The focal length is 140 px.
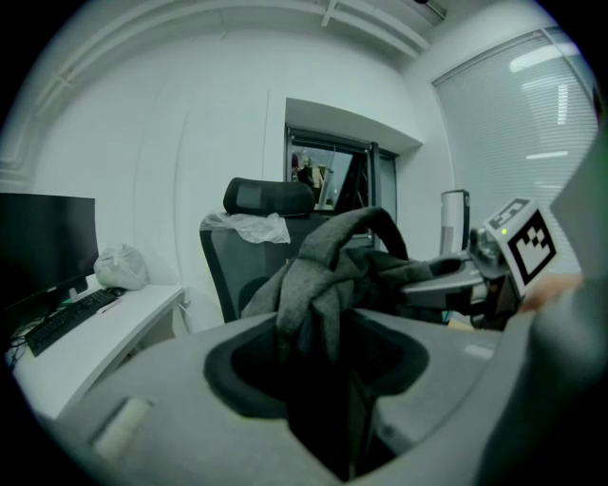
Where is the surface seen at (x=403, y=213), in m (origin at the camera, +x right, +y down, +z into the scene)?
(1.064, -0.321, 1.431)

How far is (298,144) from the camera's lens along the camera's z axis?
1.11m

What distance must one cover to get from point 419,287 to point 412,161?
1712mm

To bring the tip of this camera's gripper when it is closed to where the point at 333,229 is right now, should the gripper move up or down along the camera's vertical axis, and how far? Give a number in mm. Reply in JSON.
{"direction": "up", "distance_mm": 64}

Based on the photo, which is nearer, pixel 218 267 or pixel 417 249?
pixel 218 267

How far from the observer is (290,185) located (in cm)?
66.4

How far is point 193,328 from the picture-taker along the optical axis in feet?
2.41

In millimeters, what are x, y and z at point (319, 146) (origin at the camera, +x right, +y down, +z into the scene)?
(99, -862, 1159)

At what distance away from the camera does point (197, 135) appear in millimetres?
601

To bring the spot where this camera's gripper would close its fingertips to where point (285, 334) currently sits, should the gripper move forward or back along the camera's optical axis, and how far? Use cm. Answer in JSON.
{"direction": "back", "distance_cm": 2.2}

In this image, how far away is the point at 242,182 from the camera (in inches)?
22.26

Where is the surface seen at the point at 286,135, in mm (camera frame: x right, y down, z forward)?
(-180, -865, 1002)

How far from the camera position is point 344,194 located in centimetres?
164.9

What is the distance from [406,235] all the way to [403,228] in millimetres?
93

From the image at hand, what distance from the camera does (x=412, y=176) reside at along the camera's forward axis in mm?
1244

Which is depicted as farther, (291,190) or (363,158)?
(363,158)

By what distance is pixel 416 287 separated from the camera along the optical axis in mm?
130

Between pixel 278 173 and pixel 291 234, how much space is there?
38.1 centimetres

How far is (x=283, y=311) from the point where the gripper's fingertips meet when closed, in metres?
0.03

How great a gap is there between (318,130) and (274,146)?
23.88 inches

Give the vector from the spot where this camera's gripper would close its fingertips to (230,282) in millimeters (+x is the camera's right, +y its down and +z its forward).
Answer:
(-313, 106, 398)

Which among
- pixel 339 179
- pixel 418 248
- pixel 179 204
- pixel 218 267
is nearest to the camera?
pixel 218 267

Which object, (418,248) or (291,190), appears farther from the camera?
(418,248)

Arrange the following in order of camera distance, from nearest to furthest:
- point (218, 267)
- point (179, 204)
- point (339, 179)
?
point (218, 267) < point (179, 204) < point (339, 179)

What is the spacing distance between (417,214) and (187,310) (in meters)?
2.10

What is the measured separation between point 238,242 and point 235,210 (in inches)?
5.23

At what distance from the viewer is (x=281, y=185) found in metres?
0.66
